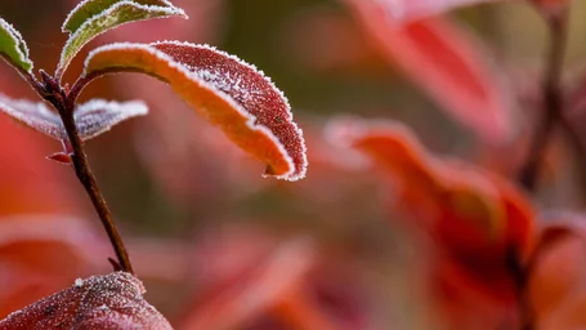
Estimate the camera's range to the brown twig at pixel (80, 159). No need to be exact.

around 0.20 meters

